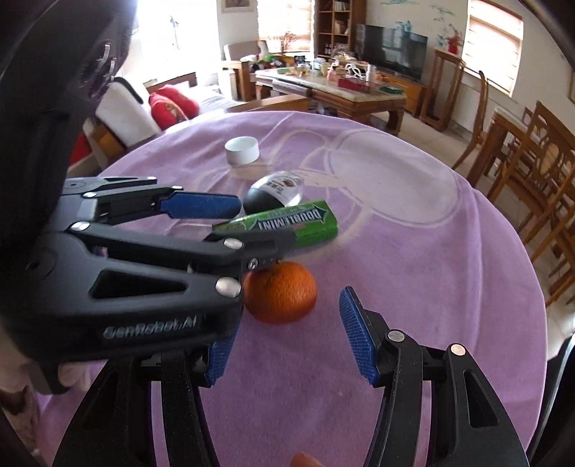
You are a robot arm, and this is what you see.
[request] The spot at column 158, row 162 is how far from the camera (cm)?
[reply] 23.5 centimetres from the camera.
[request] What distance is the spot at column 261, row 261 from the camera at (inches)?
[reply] The depth is 3.8 inches.
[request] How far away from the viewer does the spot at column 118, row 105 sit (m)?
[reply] Its depth is about 0.570 metres.
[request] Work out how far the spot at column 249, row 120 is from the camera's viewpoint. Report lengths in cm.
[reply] Approximately 28.1 centimetres.
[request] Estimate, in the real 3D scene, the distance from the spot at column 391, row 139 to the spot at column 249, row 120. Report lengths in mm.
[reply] Estimated: 194 millimetres.
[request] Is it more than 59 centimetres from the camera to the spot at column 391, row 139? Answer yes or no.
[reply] no
